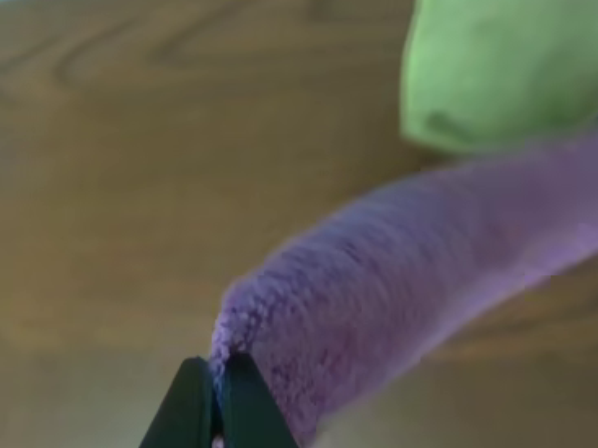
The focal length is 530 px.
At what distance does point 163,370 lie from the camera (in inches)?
14.81

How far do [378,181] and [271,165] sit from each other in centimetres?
7.8

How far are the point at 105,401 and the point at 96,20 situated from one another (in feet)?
1.102

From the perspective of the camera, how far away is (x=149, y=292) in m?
0.392

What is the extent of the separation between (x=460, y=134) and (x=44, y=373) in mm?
352

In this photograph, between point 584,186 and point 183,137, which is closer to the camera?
point 584,186

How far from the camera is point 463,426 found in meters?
0.335

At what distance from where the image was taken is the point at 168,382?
1.228ft

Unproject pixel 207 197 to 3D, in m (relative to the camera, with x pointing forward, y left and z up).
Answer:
(0.398, 0.070, 0.020)

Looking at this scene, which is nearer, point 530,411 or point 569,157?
point 569,157

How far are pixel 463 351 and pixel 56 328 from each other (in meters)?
0.296

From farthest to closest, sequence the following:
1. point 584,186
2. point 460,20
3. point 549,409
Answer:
point 460,20
point 549,409
point 584,186

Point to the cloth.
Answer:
[457,263]

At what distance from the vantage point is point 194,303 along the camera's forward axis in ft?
1.255

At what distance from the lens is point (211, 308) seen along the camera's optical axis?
37.9 cm

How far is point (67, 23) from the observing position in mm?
468

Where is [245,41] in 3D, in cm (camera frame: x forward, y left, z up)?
(42.2, 4.4, 14.8)

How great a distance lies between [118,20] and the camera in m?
0.456
